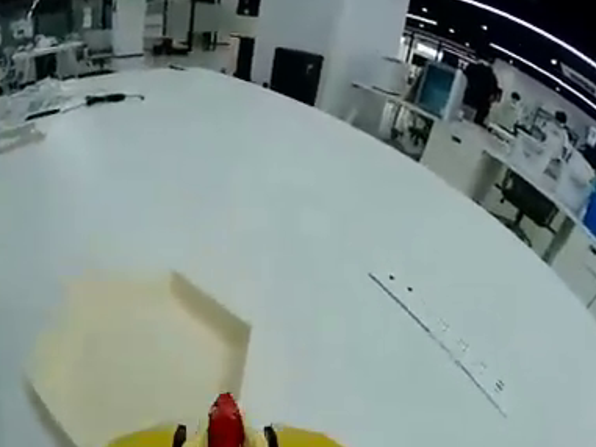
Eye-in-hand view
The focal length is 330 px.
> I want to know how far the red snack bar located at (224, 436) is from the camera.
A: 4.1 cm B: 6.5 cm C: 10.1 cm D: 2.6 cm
C: 10.1 cm
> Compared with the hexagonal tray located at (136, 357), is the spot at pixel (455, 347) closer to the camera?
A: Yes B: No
B: No
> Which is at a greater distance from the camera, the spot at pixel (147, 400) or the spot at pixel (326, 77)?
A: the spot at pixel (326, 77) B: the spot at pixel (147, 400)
A: the spot at pixel (326, 77)
